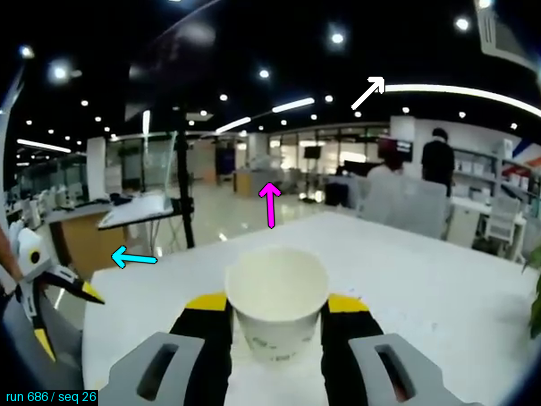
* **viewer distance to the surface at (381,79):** 2.58 m.
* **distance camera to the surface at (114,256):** 1.42 m.
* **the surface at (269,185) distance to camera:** 5.75 m.
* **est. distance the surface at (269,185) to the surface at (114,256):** 4.75 m.
